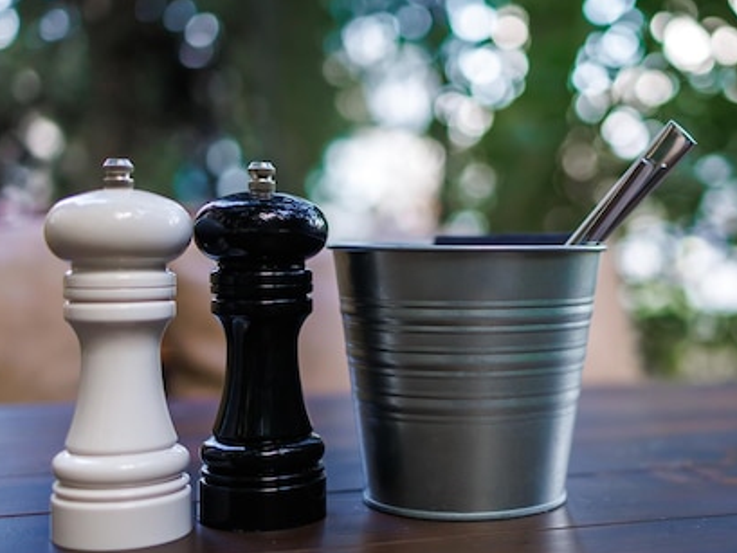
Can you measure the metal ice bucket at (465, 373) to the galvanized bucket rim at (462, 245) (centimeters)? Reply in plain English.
The Euclidean distance from the metal ice bucket at (465, 373) to the galvanized bucket rim at (462, 245) measures 5.8 centimetres.
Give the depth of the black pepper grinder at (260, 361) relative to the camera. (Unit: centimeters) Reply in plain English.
The camera sees the black pepper grinder at (260, 361) at a depth of 67.5 centimetres.
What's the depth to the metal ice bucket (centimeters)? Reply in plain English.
The metal ice bucket has a depth from the camera of 67.4 centimetres.
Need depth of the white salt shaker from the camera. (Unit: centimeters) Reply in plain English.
From the lens, the white salt shaker is about 64.9 centimetres away.
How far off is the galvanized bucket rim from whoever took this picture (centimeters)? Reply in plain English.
The galvanized bucket rim sits 67.3 centimetres from the camera.
